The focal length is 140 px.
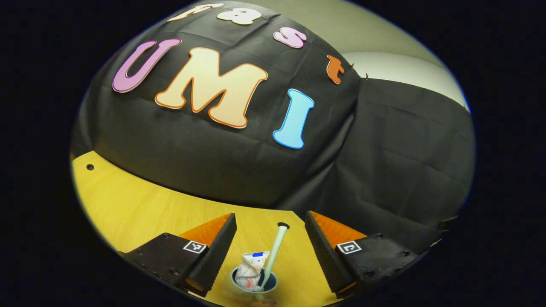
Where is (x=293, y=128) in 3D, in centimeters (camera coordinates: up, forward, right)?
(15.0, 62.5, 9.4)

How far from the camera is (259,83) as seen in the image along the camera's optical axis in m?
0.478

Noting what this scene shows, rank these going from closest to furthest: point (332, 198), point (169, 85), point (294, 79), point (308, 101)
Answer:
point (169, 85) < point (294, 79) < point (308, 101) < point (332, 198)

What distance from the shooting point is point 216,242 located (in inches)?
3.11

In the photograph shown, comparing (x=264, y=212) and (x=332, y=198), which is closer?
(x=264, y=212)

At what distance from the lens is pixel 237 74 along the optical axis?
41.9 centimetres

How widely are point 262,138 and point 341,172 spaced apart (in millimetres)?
579

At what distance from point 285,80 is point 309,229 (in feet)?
2.058

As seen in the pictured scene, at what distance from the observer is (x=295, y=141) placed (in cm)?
65.0

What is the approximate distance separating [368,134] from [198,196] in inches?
41.00

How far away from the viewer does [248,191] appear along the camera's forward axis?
60.5 cm

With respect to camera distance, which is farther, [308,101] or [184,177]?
[308,101]

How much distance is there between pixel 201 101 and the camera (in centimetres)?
39.1

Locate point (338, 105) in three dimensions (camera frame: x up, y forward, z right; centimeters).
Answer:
(37.6, 75.0, 41.8)

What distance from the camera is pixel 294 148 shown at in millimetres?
660

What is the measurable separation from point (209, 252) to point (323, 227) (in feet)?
0.329

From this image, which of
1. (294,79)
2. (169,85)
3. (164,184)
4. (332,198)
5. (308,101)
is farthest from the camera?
(332,198)

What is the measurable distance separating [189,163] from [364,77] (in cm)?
148.2

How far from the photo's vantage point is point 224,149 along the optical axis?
0.493 meters

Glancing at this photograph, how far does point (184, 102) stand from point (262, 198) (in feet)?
1.948

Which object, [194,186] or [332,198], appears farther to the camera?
[332,198]

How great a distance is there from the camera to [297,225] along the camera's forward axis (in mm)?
603

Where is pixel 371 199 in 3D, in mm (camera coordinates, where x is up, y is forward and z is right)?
(-295, 631, 590)
